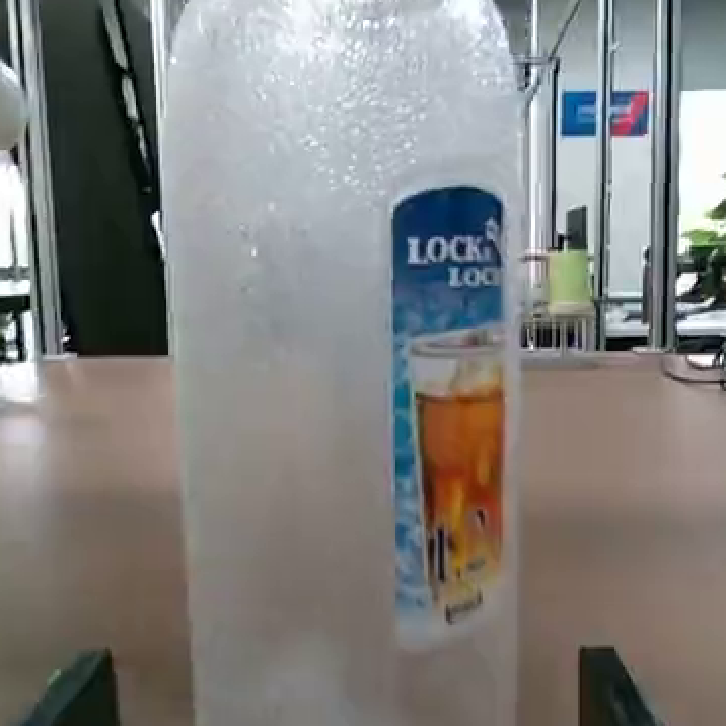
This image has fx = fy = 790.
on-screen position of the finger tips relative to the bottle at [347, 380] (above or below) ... below
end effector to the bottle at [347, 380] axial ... 2.0 centimetres
